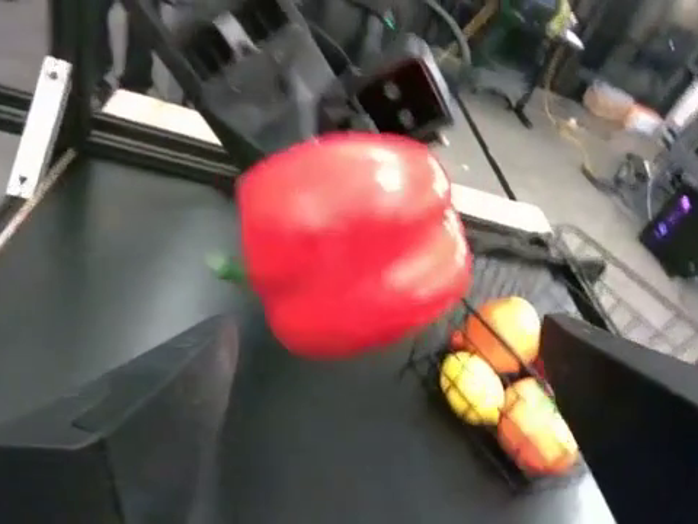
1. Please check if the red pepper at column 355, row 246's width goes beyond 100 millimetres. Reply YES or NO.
NO.
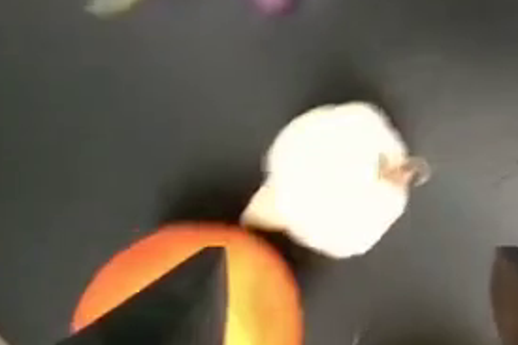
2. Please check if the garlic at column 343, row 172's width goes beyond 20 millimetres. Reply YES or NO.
YES.
